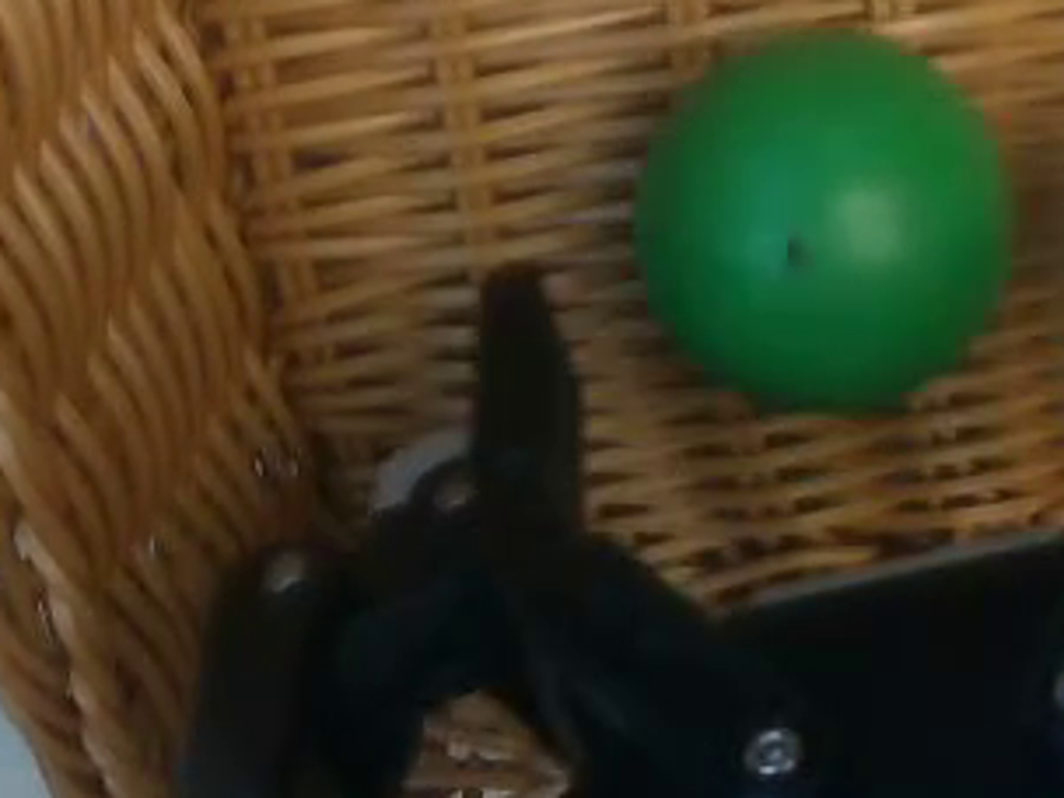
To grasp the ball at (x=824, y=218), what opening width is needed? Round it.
approximately 0.05 metres

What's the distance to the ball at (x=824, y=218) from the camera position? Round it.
approximately 0.25 metres

